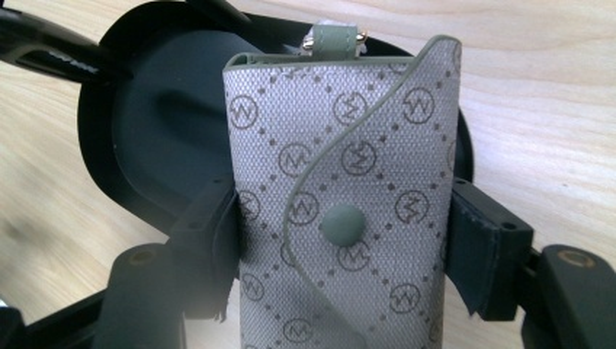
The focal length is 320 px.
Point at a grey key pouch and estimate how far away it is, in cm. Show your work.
Pixel: (342, 218)
Endpoints: (236, 187), (451, 187)
Apparent span = 451 - 236 = 215 px
True span ≈ 5.4 cm
Distance = focal length * true span / apparent span = 320 * 5.4 / 215 = 8.0 cm
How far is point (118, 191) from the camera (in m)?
0.248
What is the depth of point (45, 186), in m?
0.312
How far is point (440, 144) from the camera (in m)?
0.074
